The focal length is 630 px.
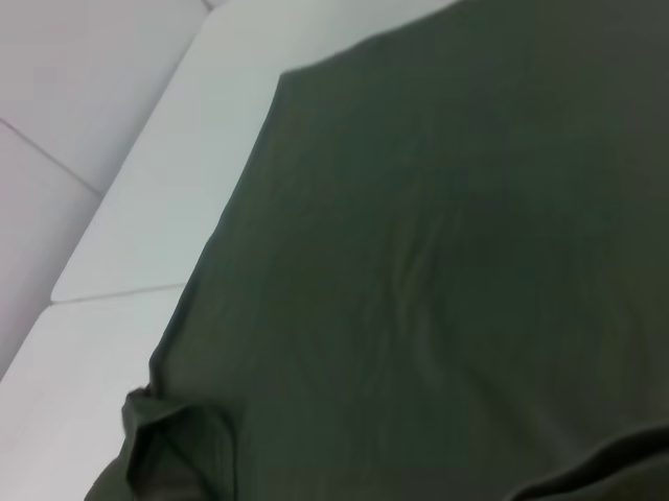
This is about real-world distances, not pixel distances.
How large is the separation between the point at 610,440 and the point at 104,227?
0.733 meters

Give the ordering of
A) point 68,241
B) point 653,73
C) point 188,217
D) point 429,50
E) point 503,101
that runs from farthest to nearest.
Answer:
point 68,241, point 188,217, point 429,50, point 503,101, point 653,73

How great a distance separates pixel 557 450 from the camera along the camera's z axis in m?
0.321

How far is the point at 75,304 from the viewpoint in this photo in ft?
2.569

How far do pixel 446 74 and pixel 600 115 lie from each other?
0.580ft

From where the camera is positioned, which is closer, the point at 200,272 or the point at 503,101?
the point at 503,101

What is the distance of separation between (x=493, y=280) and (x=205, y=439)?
0.815 ft

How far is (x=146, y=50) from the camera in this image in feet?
3.404

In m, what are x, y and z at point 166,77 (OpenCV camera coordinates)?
(-0.291, -0.291, 1.064)

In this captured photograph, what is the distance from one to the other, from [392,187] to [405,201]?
27mm

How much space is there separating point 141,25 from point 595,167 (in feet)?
2.773

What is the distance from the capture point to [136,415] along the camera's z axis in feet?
1.737

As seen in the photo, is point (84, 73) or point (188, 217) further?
point (84, 73)

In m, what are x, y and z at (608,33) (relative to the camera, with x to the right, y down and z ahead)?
(0.202, -0.164, 0.482)

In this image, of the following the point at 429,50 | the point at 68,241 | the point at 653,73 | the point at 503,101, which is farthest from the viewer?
the point at 68,241

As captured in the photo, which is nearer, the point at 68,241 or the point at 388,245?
the point at 388,245

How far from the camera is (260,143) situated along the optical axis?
726 mm

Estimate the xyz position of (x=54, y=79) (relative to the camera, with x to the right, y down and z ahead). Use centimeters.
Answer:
(-41.1, -24.8, 91.9)

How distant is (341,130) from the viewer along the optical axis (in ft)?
2.082

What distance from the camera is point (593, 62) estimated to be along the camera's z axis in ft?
1.556

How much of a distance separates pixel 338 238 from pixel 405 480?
0.226m

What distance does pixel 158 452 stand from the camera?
1.624 ft

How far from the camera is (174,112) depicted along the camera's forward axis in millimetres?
962
